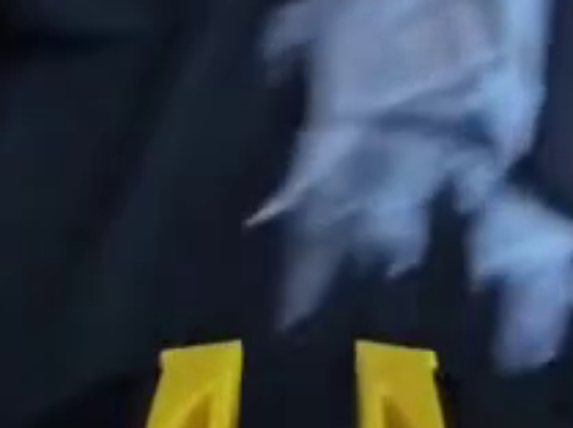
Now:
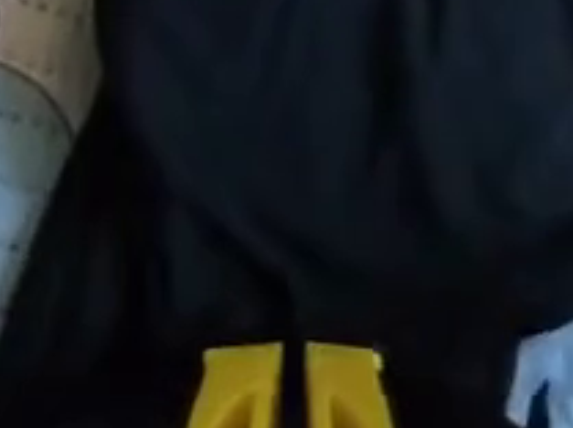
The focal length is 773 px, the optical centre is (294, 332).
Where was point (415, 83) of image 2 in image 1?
out of view
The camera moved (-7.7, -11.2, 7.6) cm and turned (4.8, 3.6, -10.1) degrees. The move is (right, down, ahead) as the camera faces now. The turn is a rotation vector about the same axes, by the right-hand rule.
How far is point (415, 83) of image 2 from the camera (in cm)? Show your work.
In image 1: out of view, so can't triangulate
Depth by eye: about 20.9 cm
